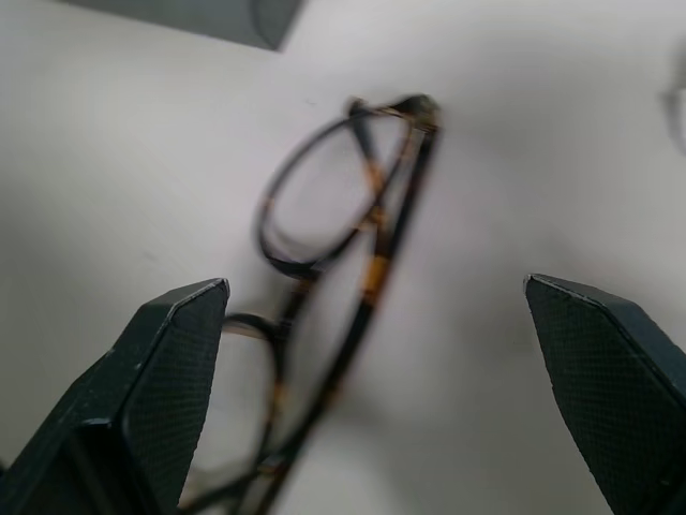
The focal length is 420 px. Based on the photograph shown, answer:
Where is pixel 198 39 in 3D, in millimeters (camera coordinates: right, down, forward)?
(-56, -87, 168)

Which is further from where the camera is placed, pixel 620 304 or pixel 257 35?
pixel 257 35

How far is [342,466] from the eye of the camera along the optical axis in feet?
0.348

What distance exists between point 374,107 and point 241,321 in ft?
0.258

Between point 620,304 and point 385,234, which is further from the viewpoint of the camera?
point 385,234

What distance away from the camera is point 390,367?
111 millimetres

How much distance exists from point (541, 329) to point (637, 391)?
2.8 centimetres

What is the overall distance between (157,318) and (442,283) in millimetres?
73

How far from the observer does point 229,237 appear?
13.6 centimetres

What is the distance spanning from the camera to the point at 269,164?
140 mm

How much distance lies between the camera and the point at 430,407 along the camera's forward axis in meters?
0.103

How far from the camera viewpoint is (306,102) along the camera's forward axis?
0.471ft

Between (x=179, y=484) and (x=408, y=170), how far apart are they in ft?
0.322

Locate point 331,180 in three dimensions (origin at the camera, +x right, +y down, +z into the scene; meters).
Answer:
(-0.002, -0.024, 0.133)

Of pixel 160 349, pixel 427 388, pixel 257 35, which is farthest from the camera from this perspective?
pixel 257 35

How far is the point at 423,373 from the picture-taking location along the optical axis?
0.107 meters

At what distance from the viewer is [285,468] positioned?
0.360 feet

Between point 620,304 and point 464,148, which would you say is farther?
point 464,148

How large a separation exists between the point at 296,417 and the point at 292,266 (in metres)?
0.043

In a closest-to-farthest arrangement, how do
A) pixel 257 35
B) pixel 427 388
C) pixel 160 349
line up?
pixel 160 349
pixel 427 388
pixel 257 35

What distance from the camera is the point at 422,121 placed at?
0.425ft

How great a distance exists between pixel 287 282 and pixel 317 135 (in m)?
0.049

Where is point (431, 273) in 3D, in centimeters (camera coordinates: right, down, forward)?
(2.6, 0.4, 11.6)
